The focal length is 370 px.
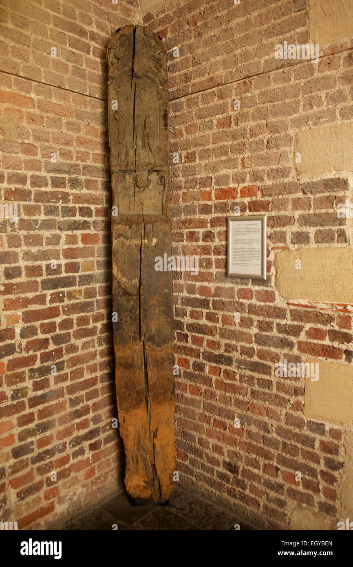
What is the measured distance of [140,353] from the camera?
101 inches

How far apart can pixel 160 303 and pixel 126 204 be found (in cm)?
71

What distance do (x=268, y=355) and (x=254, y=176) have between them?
3.65ft

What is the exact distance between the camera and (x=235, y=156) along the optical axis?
239 centimetres

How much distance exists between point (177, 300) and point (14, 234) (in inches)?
47.7

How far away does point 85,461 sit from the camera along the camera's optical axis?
2.61 meters

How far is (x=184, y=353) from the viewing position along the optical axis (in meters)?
2.78

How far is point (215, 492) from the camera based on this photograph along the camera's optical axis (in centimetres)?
265

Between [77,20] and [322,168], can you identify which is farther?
[77,20]

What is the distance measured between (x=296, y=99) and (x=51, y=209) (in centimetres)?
159

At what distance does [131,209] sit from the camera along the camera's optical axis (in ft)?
8.21

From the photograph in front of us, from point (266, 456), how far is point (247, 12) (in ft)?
9.00

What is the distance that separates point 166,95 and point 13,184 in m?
1.19

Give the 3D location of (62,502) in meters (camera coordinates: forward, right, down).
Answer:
(2.45, -0.75, 1.44)

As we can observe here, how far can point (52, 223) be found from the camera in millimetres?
2352

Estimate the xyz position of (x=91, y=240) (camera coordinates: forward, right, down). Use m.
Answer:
(2.59, -0.59, -0.30)

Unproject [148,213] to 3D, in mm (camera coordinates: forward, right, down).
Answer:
(2514, -188, -473)

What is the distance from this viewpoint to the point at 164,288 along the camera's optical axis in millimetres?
2555

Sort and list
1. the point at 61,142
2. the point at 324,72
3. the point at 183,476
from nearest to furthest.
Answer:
the point at 324,72 → the point at 61,142 → the point at 183,476

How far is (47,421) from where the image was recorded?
237cm

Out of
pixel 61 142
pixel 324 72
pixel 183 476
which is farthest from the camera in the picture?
pixel 183 476

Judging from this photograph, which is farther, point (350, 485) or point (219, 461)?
point (219, 461)
